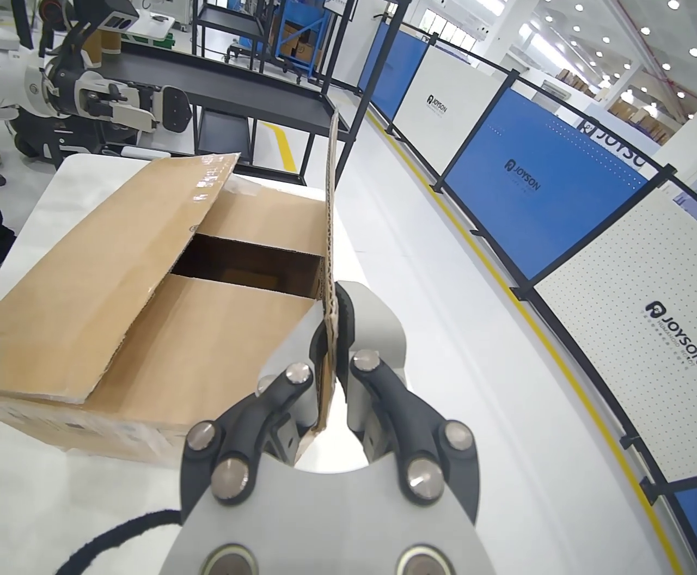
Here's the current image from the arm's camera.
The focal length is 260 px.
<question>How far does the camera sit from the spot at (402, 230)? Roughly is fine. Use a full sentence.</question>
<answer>From where the picture was taken, the spot at (402, 230) is about 203 centimeters away.</answer>
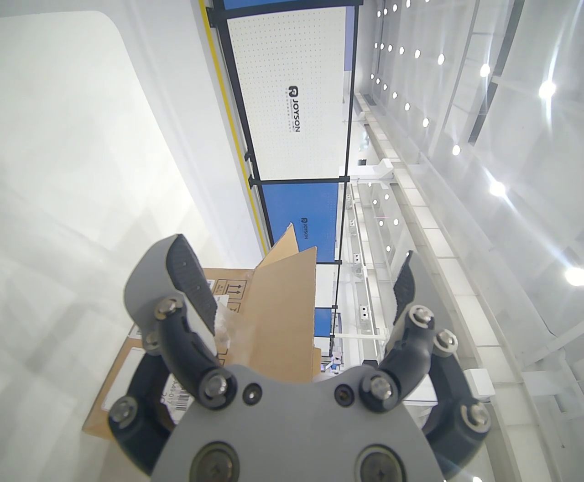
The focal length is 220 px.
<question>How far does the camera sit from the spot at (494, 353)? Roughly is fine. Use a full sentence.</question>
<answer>From where the picture was taken, the spot at (494, 353) is about 481 centimeters away.</answer>
